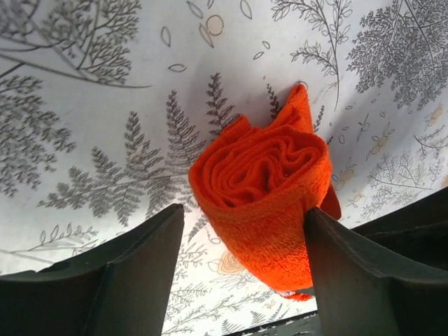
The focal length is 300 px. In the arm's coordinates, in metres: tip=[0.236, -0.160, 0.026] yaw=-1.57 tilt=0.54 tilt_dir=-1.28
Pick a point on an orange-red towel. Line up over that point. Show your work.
Orange-red towel: at (260, 174)
Where the gripper would land: (242, 210)
Error right in the image ≈ 0.008 m
Error up in the image ≈ 0.022 m
Image right, in the arm's axes = (cos(yaw), sin(yaw)) = (cos(-1.57), sin(-1.57)) = (0.001, -1.000)
Image up, in the arm's axes = (-sin(yaw), cos(yaw)) = (1.000, 0.001)
Move = error right × image right + error up × image up = 0.008 × (0.001, -1.000) + 0.022 × (1.000, 0.001) = (0.022, -0.008) m
Target = tip + move = (0.236, -0.160) + (0.022, -0.008) = (0.258, -0.168) m
Length of the move = √(0.022² + (-0.008)²) = 0.023 m
Lined up before moving (within 0.02 m)? 0.023 ≥ 0.02, so no
